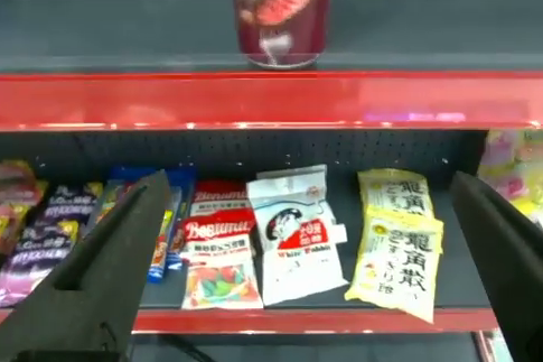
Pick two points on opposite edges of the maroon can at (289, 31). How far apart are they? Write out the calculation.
Real size ≈ 5.9 cm
Endpoints: (237, 31), (325, 31)
Apparent size = 325 − 237 = 88 px
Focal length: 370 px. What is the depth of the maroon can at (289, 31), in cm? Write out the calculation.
Depth = focal length × real size ÷ apparent size = 370 × 5.9 ÷ 88 = 24.8 cm
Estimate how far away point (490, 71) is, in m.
0.258
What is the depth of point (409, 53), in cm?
26.5
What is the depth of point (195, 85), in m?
0.259
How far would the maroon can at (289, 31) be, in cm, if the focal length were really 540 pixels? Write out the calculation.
Depth = focal length × real size ÷ apparent size = 540 × 5.9 ÷ 88 = 36.2 cm
